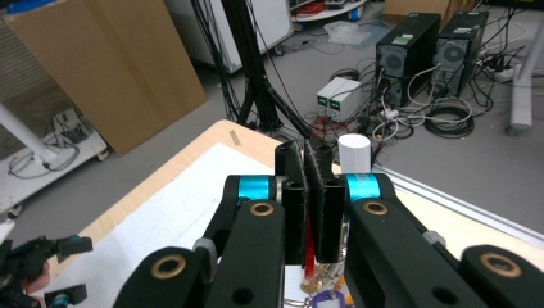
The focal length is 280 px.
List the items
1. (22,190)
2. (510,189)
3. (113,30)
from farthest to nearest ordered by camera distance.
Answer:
(22,190)
(113,30)
(510,189)

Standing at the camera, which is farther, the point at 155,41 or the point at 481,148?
the point at 155,41

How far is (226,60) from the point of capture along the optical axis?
205.8 cm

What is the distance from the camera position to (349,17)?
2478 mm

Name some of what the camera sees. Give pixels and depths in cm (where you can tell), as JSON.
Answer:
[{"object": "white post", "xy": [354, 152], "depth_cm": 17.5}, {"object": "red tag", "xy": [309, 253]}]

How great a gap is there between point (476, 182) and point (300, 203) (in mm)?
1315

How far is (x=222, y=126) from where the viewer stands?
0.72 metres

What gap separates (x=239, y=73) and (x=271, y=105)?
91.1 cm

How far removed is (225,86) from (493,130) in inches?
48.96

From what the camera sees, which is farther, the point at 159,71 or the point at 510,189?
the point at 159,71

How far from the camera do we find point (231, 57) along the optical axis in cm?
206.1

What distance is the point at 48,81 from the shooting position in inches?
109.77

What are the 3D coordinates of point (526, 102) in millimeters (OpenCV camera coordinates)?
(1137, -230, 1236)

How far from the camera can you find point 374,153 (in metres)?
1.33

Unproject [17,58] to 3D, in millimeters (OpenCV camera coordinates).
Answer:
(-2505, -937, 2730)

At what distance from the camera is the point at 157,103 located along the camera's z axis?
6.184ft

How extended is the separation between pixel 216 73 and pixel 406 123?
1.63 meters

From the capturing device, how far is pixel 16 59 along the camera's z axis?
2.72 meters
